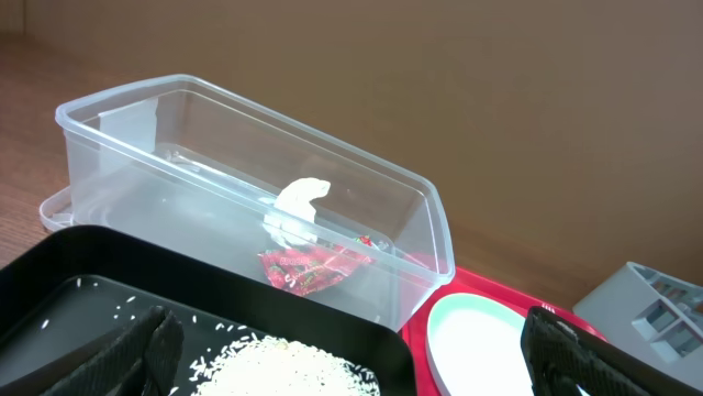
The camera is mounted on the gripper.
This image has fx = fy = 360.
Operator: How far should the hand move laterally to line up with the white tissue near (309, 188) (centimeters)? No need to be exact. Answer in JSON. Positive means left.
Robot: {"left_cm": 5}
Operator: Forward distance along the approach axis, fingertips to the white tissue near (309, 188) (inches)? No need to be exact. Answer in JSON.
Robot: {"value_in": 11}
